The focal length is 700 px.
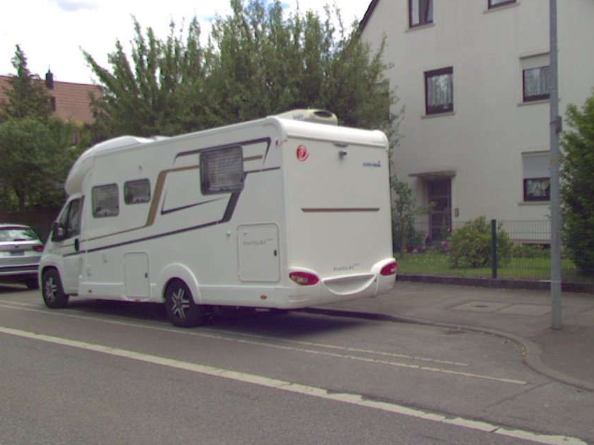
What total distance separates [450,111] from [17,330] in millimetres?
15221

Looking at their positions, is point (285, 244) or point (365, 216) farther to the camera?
point (365, 216)

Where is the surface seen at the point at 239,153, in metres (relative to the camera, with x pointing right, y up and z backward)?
(-0.76, 0.90, -9.47)

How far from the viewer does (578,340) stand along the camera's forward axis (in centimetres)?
809

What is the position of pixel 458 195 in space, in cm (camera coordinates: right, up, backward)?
(501, 81, -2144)

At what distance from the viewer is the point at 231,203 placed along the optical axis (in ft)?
31.0

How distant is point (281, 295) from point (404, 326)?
6.92 feet

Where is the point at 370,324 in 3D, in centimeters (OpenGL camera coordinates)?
(110, -147, -1033)

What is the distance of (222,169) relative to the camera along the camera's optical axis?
9652mm

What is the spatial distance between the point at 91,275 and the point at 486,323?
21.3 feet

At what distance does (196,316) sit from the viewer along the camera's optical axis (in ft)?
33.2

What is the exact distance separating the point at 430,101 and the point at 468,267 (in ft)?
27.9

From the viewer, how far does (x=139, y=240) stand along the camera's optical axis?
10.8 metres

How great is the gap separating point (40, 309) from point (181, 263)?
463 centimetres

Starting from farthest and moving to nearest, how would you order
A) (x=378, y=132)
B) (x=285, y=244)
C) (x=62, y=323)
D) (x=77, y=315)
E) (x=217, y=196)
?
(x=77, y=315), (x=62, y=323), (x=378, y=132), (x=217, y=196), (x=285, y=244)

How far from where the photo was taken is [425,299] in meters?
11.9

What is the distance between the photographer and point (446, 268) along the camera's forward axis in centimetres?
1496

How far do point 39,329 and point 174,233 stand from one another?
2.43 m

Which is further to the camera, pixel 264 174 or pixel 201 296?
pixel 201 296

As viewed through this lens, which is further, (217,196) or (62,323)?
(62,323)

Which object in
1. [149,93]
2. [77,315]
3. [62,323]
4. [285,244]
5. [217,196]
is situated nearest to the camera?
[285,244]

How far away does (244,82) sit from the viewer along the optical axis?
18685 millimetres

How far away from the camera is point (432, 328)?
9.72 metres
